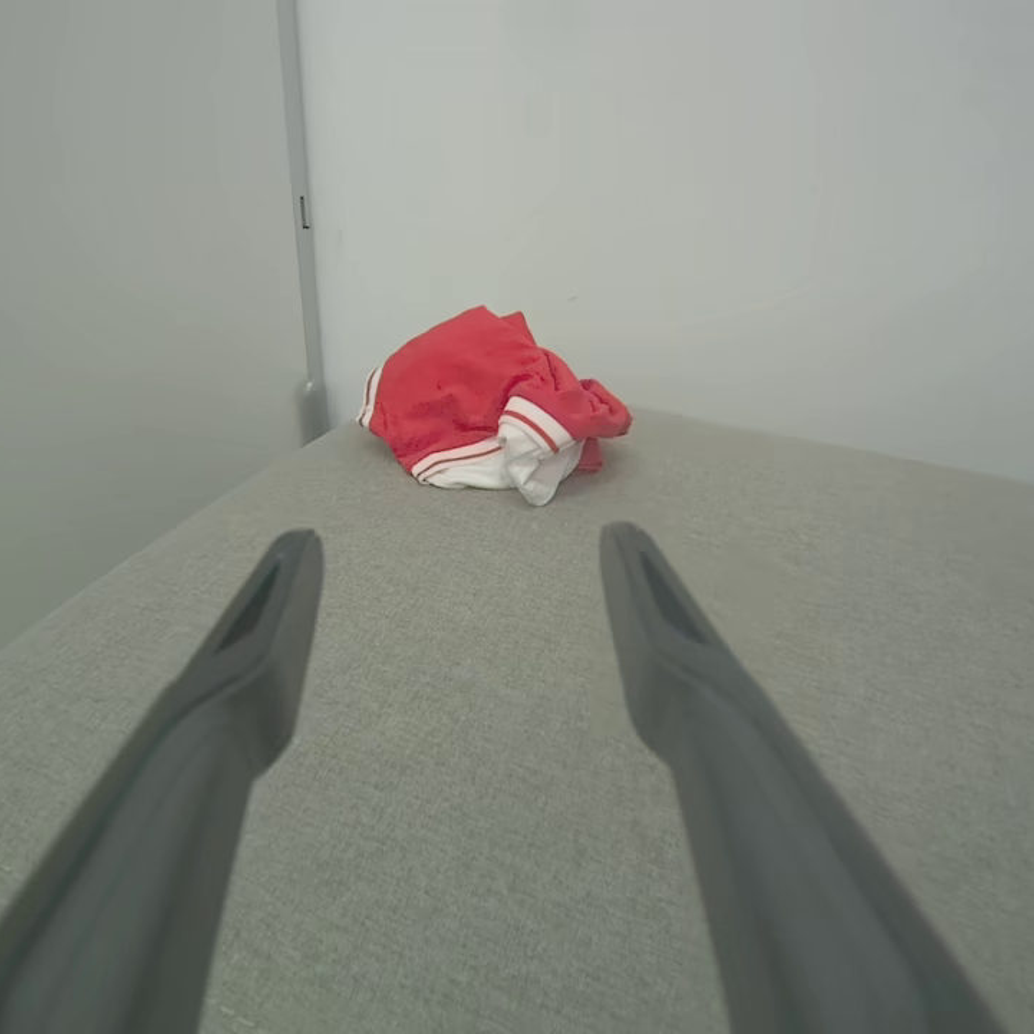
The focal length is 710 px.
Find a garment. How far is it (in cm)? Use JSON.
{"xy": [514, 407], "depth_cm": 40.0}
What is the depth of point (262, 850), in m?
0.237
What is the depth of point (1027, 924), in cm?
20.9
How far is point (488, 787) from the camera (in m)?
0.253
